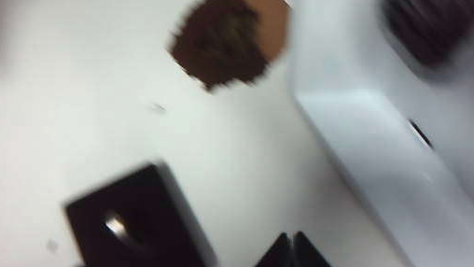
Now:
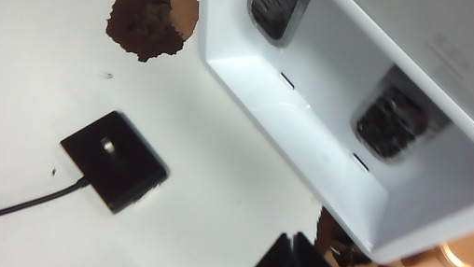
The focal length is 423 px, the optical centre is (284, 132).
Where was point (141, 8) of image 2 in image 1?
[218, 20]
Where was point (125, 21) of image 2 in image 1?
[194, 37]
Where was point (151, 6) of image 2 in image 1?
[233, 18]
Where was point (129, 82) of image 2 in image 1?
[184, 120]
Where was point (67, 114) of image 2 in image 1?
[93, 159]
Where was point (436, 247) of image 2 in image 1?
out of view
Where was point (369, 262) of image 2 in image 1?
out of view
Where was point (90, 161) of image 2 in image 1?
[99, 239]
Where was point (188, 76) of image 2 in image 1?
[267, 116]
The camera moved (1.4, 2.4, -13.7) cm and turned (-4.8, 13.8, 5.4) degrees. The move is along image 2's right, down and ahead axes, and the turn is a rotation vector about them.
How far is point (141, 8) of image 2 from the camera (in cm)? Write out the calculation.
In image 1: (218, 20)
Lens distortion: small
Corrected for the turn = (218, 20) rotated by (4.8, -13.8, -5.4) degrees = (90, -16)
Disparity in x = 90 − 141 = -51 px
Pixels from centre = 90 − 284 = -194 px
Depth = (focal length × move right − pixels from centre × move ahead) ÷ disparity = (423 × 1.4 − (-194) × (-13.7)) ÷ (-51) = (592.2 − 2657.8) ÷ (-51) = -2065.6 ÷ (-51) = 40.5 cm
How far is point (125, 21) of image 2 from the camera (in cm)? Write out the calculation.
In image 1: (194, 37)
Lens distortion: small
Corrected for the turn = (194, 37) rotated by (4.8, -13.8, -5.4) degrees = (64, 4)
Disparity in x = 64 − 125 = -61 px
Pixels from centre = 64 − 284 = -220 px
Depth = (focal length × move right − pixels from centre × move ahead) ÷ disparity = (423 × 1.4 − (-220) × (-13.7)) ÷ (-61) = (592.2 − 3014) ÷ (-61) = -2421.8 ÷ (-61) = 39.7 cm
